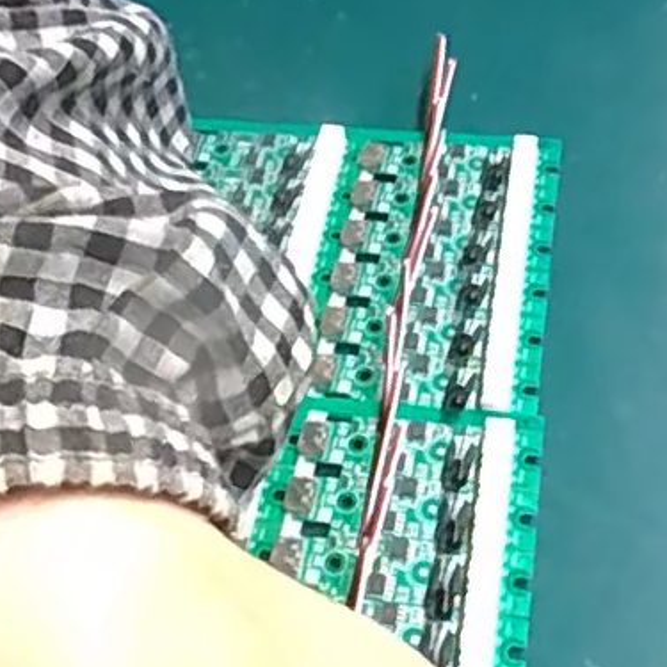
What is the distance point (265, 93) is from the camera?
0.34 metres

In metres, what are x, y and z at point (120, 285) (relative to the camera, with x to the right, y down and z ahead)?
(-0.041, -0.009, 0.195)

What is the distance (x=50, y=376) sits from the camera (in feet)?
0.59

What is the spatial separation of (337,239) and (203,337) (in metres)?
0.11

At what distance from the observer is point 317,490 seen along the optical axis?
25.8cm

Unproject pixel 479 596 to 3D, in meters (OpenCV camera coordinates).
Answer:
(0.035, 0.062, 0.234)

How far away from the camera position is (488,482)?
24.8 cm

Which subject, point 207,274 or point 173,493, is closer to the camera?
point 173,493

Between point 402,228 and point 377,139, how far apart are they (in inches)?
1.46

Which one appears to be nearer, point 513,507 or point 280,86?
point 513,507

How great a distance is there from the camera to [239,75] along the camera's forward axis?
13.84 inches

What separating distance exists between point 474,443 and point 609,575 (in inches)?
1.82

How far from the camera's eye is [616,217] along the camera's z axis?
299 mm

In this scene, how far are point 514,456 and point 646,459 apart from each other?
0.113 ft

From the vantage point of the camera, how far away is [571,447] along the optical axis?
25.7 centimetres

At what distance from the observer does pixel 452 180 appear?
1.006ft

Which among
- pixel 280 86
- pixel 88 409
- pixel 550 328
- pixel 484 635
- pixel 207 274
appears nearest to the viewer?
pixel 88 409

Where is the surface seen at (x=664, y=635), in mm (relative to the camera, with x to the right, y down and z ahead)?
(77, 70, 228)

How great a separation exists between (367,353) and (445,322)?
0.02 m

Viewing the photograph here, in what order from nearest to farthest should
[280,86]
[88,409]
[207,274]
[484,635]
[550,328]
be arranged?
[88,409] → [207,274] → [484,635] → [550,328] → [280,86]

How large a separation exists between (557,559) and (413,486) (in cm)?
4.0

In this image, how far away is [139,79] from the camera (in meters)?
0.28
